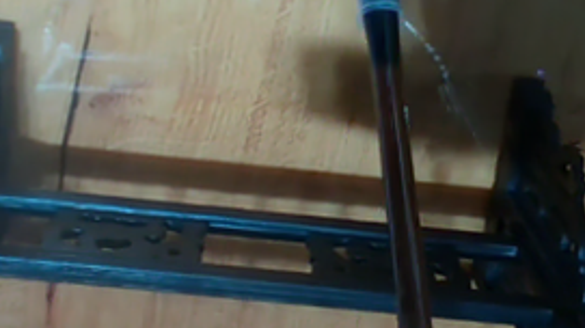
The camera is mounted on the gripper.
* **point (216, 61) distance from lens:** 44.2 cm
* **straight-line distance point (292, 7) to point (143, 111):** 8.4 cm
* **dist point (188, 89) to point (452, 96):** 12.2 cm
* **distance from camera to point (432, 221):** 48.1 cm
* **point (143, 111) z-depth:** 45.0 cm
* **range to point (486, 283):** 39.4 cm
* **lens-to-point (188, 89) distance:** 44.7 cm
